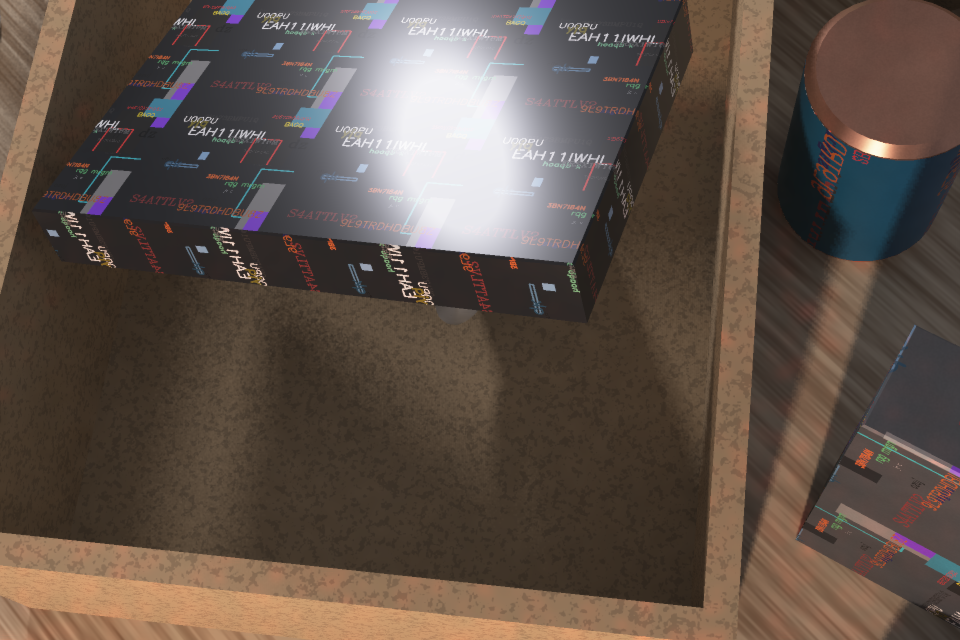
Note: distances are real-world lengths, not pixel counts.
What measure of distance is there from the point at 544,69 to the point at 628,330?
153 millimetres

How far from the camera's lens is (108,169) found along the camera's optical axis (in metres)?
0.546

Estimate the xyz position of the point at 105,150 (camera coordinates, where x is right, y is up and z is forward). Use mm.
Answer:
(-148, 67, 556)

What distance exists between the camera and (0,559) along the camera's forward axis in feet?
1.661

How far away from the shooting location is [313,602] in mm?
496

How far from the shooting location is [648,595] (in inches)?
23.48

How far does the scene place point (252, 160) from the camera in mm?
531

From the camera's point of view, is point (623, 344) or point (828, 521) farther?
point (623, 344)

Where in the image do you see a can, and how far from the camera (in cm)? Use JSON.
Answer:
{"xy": [874, 130], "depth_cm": 54.6}

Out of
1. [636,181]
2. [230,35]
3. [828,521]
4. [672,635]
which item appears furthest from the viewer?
[230,35]

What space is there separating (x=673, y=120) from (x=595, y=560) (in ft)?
0.710

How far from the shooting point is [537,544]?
60.8 centimetres

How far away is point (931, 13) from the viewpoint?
56.2 cm

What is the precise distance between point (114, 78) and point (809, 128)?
309 mm

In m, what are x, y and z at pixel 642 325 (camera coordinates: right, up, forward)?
(0.074, -0.003, 0.640)

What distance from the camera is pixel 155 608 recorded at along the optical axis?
1.866 feet

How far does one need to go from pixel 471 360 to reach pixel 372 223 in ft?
0.532

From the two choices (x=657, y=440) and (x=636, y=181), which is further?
(x=657, y=440)
